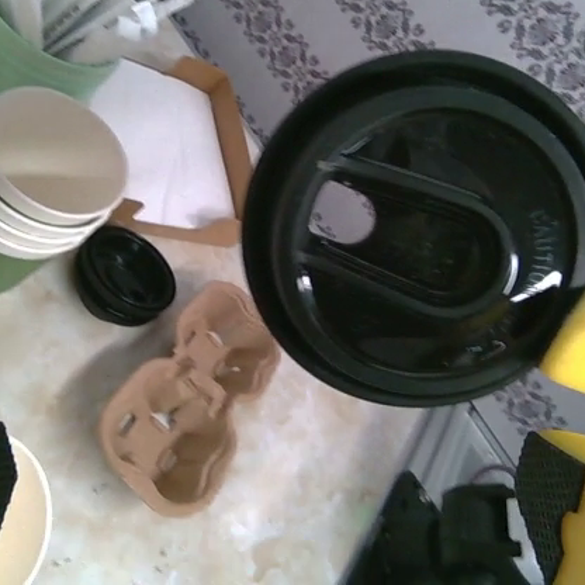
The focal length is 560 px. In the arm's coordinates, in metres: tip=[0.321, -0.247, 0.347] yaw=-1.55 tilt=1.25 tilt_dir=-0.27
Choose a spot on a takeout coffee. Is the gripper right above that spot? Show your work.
Takeout coffee: pixel (431, 227)
Where the gripper would land: left of the picture
Offset right in the picture ~ 0.028 m
Offset up in the picture ~ 0.052 m
Picture right, in the arm's axes = (cos(yaw), sin(yaw)) = (cos(-1.55), sin(-1.55)) = (0.021, -1.000)
Picture up, in the arm's axes = (-sin(yaw), cos(yaw)) = (1.000, 0.021)
Move = offset right * picture right + offset up * picture up = 0.028 * (0.021, -1.000) + 0.052 * (1.000, 0.021) = (0.053, -0.027) m
Goal = tip + move = (0.321, -0.247) + (0.053, -0.027) = (0.374, -0.274) m
Length of the move = sqrt(0.053**2 + (-0.027)**2) = 0.059 m
Lined up (within 0.02 m)? 0.059 >= 0.02, so no
